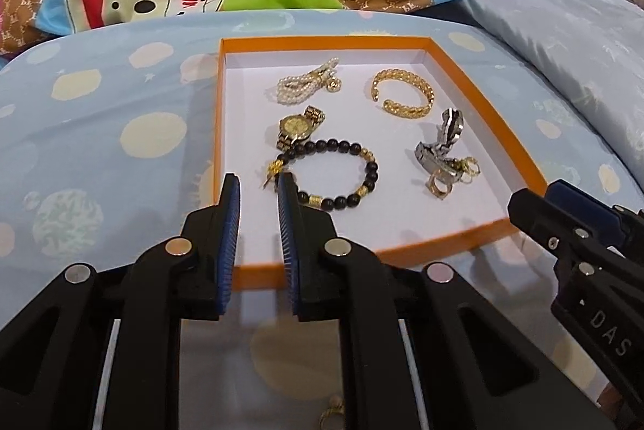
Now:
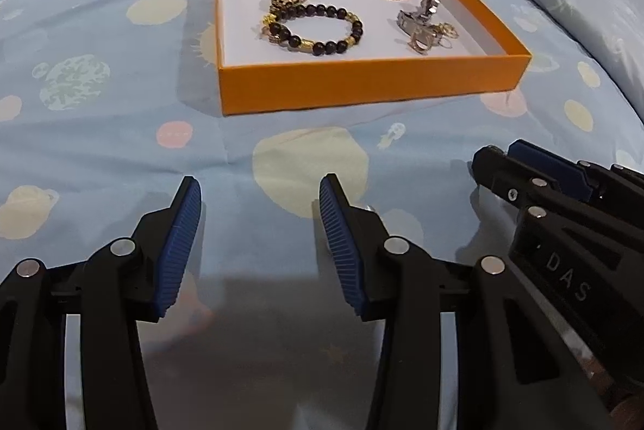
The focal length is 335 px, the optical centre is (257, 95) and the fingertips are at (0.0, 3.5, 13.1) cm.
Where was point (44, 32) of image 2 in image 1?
[35, 148]
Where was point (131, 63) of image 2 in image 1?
[124, 209]
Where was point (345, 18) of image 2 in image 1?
[359, 155]
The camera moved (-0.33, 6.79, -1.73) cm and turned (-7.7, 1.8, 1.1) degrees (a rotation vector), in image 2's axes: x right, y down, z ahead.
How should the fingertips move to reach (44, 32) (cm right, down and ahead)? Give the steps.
Match in image 1: (35, 148)
Lens distortion: too large to triangulate
Estimated depth ≈ 23.7 cm
Right of the camera ≈ -18.0 cm
Down from the camera ≈ -5.3 cm
From the fingertips = (right, down, depth) - fingertips = (-18.0, -5.3, 23.7) - (0.0, 3.5, 13.1) = (-18.0, -8.8, 10.6) cm
Would closing now pinch that exact spot? no
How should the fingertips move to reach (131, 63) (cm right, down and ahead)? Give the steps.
Match in image 1: (124, 209)
Lens distortion: too large to triangulate
Estimated depth ≈ 20.8 cm
Right of the camera ≈ -8.3 cm
Down from the camera ≈ -2.1 cm
From the fingertips = (right, down, depth) - fingertips = (-8.3, -2.1, 20.8) - (0.0, 3.5, 13.1) = (-8.3, -5.6, 7.7) cm
Would closing now pinch that exact spot? no
